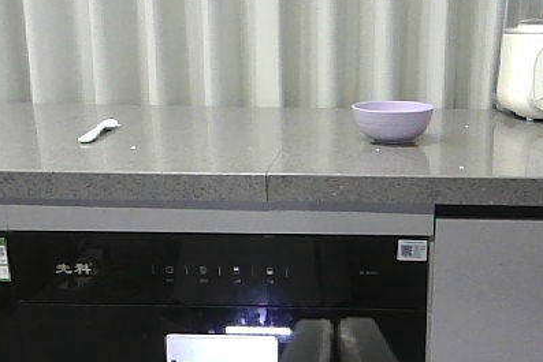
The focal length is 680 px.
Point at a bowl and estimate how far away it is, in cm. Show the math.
Pixel: (390, 122)
Edge pixels: (356, 122), (428, 122)
Apparent span = 428 - 356 = 72 px
Real span ~ 11.6 cm
Distance from the camera = focal length * real span / apparent span = 680 * 11.6 / 72 = 109.6 cm
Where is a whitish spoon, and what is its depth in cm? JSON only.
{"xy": [108, 124], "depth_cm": 121.6}
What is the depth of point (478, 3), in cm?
147.2
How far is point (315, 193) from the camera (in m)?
0.91
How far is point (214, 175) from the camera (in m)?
0.91
